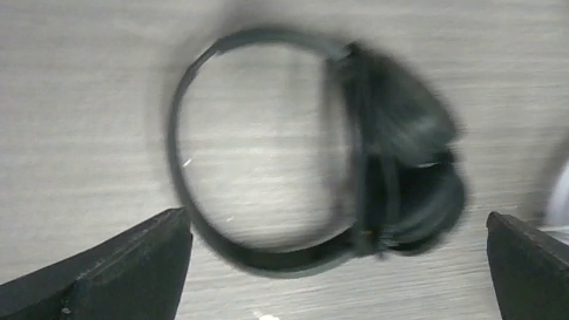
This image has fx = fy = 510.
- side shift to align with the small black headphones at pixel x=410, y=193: right: 3.9 cm
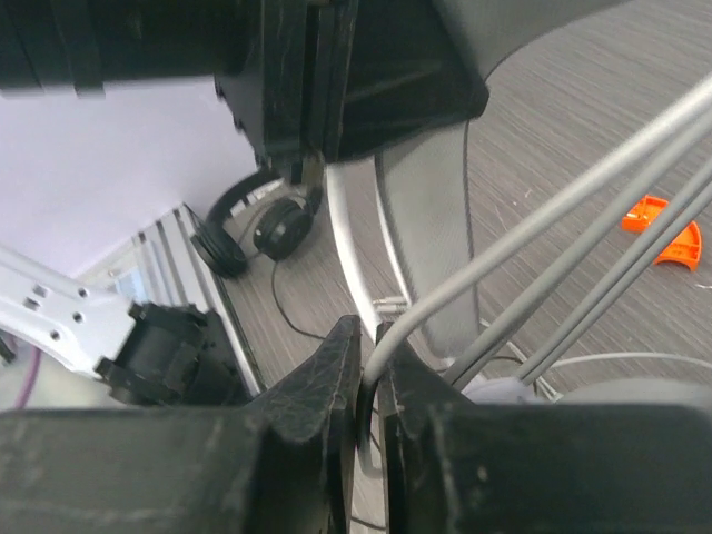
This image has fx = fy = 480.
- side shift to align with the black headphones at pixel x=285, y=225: left: 9.2 cm
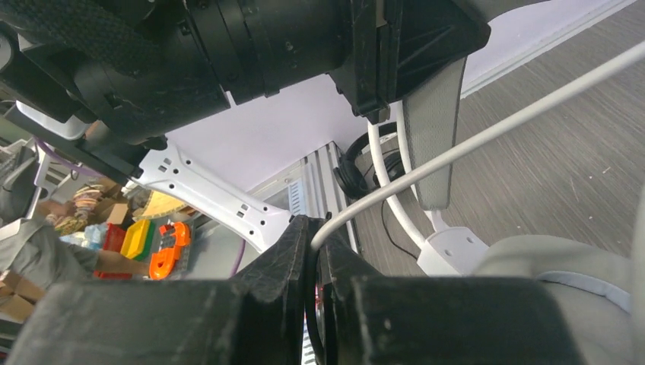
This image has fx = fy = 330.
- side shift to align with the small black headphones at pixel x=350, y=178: right: 5.8 cm
